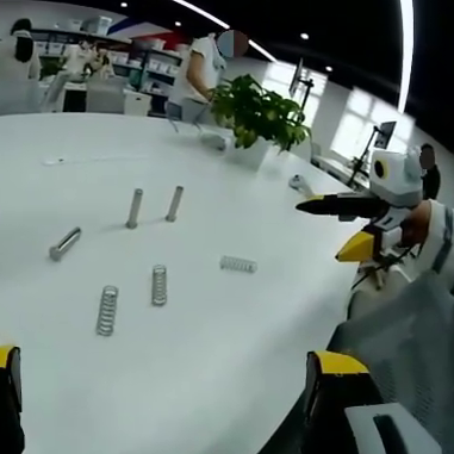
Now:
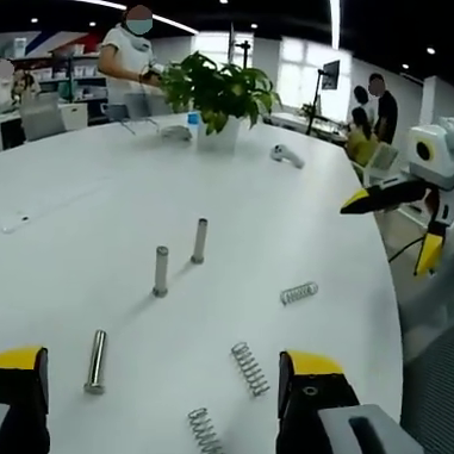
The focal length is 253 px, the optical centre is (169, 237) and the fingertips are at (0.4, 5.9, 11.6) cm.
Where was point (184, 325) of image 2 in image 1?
[135, 248]
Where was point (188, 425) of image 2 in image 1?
[100, 297]
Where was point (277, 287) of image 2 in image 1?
[222, 253]
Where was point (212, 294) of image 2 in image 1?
[168, 240]
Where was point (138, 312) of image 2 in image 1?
[110, 230]
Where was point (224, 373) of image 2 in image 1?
[143, 282]
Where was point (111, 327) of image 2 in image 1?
[86, 230]
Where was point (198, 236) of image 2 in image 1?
[174, 199]
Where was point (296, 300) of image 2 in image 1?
[233, 269]
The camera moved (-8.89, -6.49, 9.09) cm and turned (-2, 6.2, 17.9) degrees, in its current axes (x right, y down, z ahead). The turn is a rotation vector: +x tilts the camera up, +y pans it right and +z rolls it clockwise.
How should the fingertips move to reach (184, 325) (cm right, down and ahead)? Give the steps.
Same point in image 1: (135, 248)
Lens distortion: small
Without the rotation = (135, 248) rotated by (2, -6.2, -17.9) degrees = (111, 254)
Disparity in x = 111 − 184 = -73 px
Pixels from centre = 111 − 169 = -58 px
Depth = (focal length × move right − pixels from centre × move ahead) / disparity = (253 × (-8.89) − (-58) × 9.09) / (-73) = (-2249.17 − (-527.22)) / (-73) = -1721.95 / (-73) = 23.6 cm
Right of the camera ≈ 1.4 cm
Down from the camera ≈ 8.6 cm
Offset = (right, down, depth) − fingertips = (1.4, 8.6, 23.6) − (0.4, 5.9, 11.6) = (1.0, 2.7, 12.0) cm
If I closed now, would that point be between the fingertips? no
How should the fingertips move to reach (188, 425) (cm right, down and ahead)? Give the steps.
Same point in image 1: (100, 297)
Lens distortion: too large to triangulate
Depth ≈ 15.3 cm
Right of the camera ≈ 1.5 cm
Down from the camera ≈ 14.3 cm
Offset = (right, down, depth) − fingertips = (1.5, 14.3, 15.3) − (0.4, 5.9, 11.6) = (1.1, 8.4, 3.7) cm
If I closed now, would that point be between the fingertips? no
